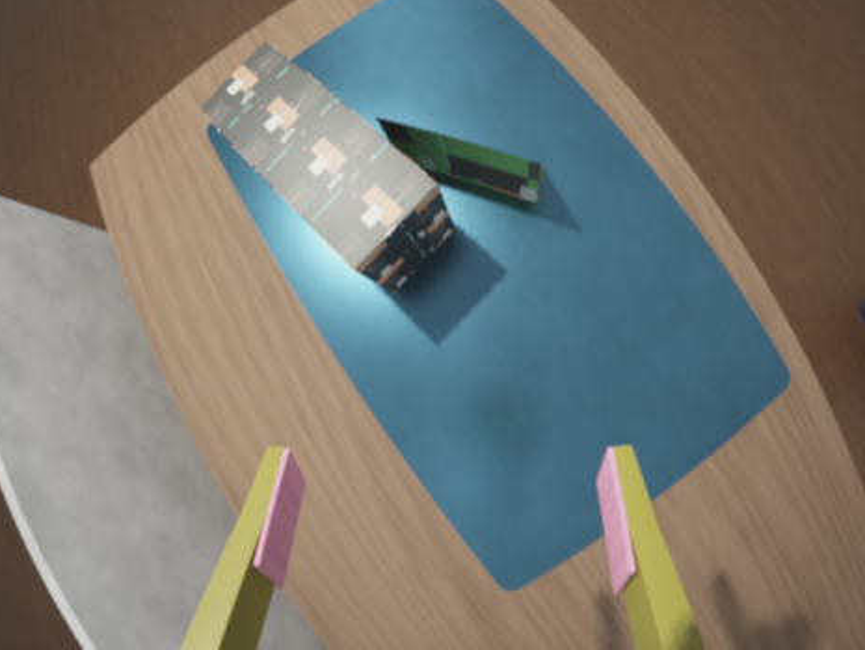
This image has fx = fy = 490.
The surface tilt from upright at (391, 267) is 0°.
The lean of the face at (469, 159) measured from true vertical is 0°.
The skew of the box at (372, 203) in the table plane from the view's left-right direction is 44°.
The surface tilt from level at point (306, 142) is 0°.
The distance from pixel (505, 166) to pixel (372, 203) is 118 mm.
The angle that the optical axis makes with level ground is 81°.
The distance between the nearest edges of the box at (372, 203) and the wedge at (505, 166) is 12 mm.
